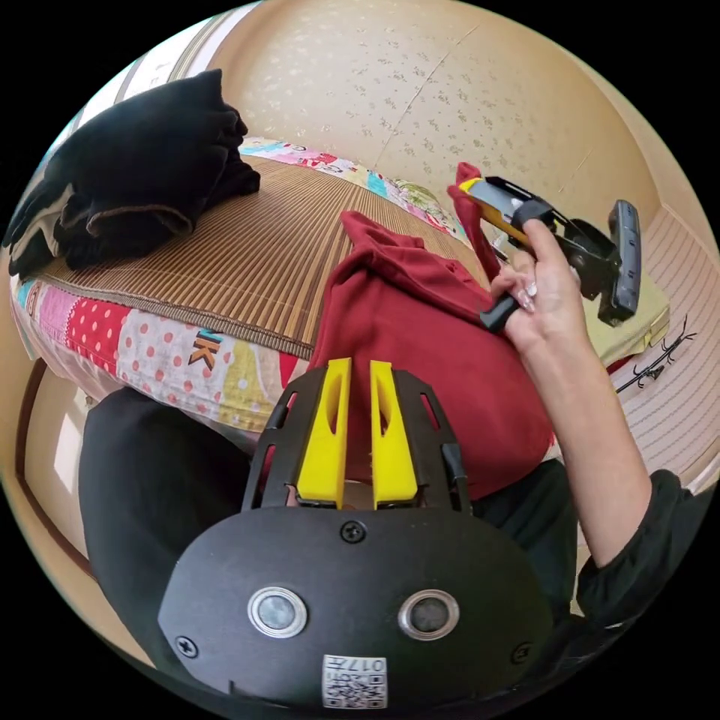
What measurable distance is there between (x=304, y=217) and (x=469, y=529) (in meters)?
0.452

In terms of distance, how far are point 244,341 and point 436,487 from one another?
0.550 feet

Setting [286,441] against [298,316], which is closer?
[286,441]

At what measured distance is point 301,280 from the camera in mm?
226

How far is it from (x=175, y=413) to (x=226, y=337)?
84 mm

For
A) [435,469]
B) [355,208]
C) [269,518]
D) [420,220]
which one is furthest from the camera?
[420,220]

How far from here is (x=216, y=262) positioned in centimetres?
18.5

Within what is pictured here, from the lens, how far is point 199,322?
143 mm

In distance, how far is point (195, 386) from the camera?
14.0 cm

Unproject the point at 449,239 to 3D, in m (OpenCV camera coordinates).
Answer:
(0.373, -0.547, 0.776)

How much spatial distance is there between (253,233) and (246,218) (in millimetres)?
60

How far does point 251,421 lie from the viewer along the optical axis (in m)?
0.158

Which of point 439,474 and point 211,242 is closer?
point 439,474

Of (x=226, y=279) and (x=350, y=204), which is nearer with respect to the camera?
(x=226, y=279)

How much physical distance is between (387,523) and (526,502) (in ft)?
1.514

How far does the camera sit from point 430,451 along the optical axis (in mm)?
74

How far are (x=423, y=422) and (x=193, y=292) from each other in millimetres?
219

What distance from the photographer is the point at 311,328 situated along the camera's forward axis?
19.5 cm

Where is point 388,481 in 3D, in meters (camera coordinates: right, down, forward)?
(0.008, 0.039, 0.064)

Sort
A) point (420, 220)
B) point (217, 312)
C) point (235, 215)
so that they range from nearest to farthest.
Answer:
point (217, 312) → point (235, 215) → point (420, 220)

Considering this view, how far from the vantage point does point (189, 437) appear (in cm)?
14.2

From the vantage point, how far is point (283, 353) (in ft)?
0.557

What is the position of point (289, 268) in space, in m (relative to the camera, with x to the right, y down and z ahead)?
(-0.089, -0.118, 0.229)
